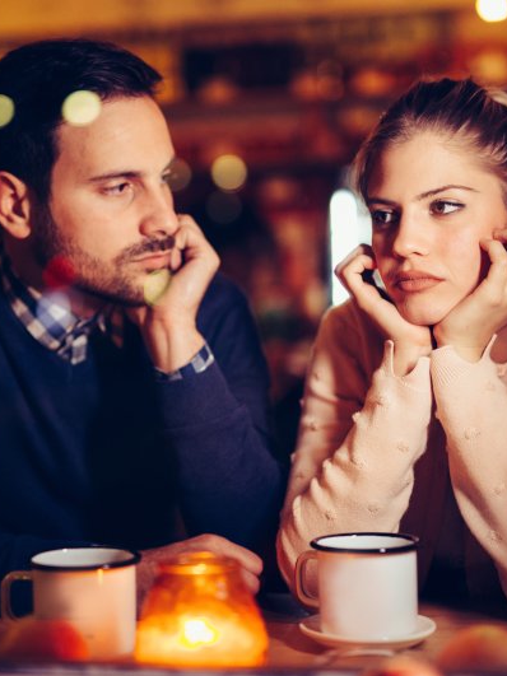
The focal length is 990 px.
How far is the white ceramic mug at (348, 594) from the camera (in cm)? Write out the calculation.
Endpoints: (294, 587), (418, 587)
Actual span ≈ 12.7 cm
Apparent span = 418 - 294 = 124 px
Distance from the camera = focal length × actual span / apparent span = 990 × 12.7 / 124 = 101.4 cm
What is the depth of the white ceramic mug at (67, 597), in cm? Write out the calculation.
Endpoints: (0, 602), (136, 602)
Actual span ≈ 13.6 cm
Apparent span = 136 - 0 = 136 px
Distance from the camera = focal length × actual span / apparent span = 990 × 13.6 / 136 = 99.0 cm
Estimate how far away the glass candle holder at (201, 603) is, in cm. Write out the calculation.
Endpoints: (135, 636), (268, 636)
Actual span ≈ 13.0 cm
Apparent span = 268 - 135 = 133 px
Distance from the camera = focal length × actual span / apparent span = 990 × 13.0 / 133 = 96.8 cm
